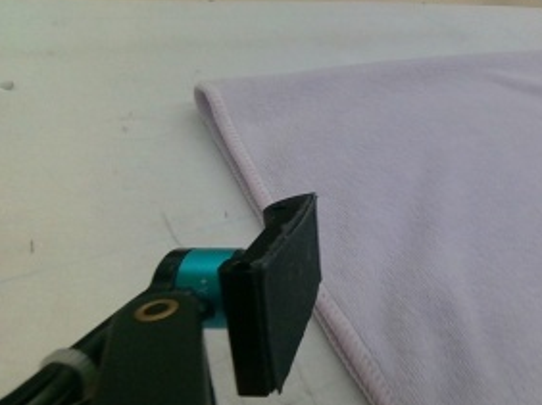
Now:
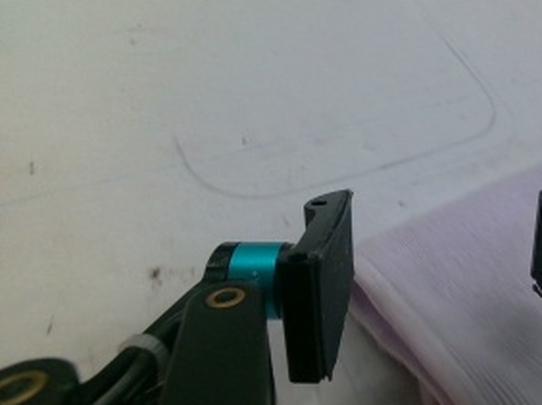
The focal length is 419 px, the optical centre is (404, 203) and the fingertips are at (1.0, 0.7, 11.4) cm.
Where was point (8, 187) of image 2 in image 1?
[10, 264]
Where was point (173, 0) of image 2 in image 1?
[161, 90]
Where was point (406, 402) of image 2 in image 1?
out of view
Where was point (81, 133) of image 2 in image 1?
[78, 212]
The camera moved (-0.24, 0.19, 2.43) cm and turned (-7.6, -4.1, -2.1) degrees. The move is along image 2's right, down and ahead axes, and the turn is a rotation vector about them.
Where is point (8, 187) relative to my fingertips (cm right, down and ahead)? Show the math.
Match in image 1: (10, 264)
Lens distortion: small
Without the rotation = (10, 264) rotated by (7.6, 4.1, 2.1) degrees = (65, 193)
Parallax in x = 65 − 8 = 57 px
Pixels from centre = 65 − 404 = -339 px
Depth = (focal length × move right − pixels from centre × move ahead) ÷ parallax = (419 × (-0.24) − (-339) × 2.43) ÷ 57 = (-100.56 − (-823.77)) ÷ 57 = 723.21 ÷ 57 = 12.7 cm
Right of the camera = (x − centre x) × depth ÷ focal length = (8 − 404) × 12.7 ÷ 419 = -12.0 cm
Down from the camera = (y − centre y) × depth ÷ focal length = (187 − 203) × 12.7 ÷ 419 = -0.5 cm
Offset = (right, down, depth) − fingertips = (-12.0, -0.5, 12.7) − (1.0, 0.7, 11.4) = (-13.0, -1.2, 1.3) cm
Between the fingers? no
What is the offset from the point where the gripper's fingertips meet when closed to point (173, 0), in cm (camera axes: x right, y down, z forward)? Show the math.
Match in image 1: (161, 90)
Lens distortion: small
Without the rotation = (161, 90) rotated by (7.6, 4.1, 2.1) degrees = (195, 25)
Parallax in y = 25 − 0 = 25 px
Pixels from centre = 25 − 203 = -178 px
Depth = (focal length × move down − pixels from centre × move ahead) ÷ parallax = (419 × 0.19 − (-178) × 2.43) ÷ 25 = (79.61 − (-432.54)) ÷ 25 = 512.15 ÷ 25 = 20.5 cm
Right of the camera ≈ -11.4 cm
Down from the camera ≈ -10.1 cm
Offset = (right, down, depth) − fingertips = (-11.4, -10.1, 20.5) − (1.0, 0.7, 11.4) = (-12.4, -10.8, 9.1) cm
Between the fingers? no
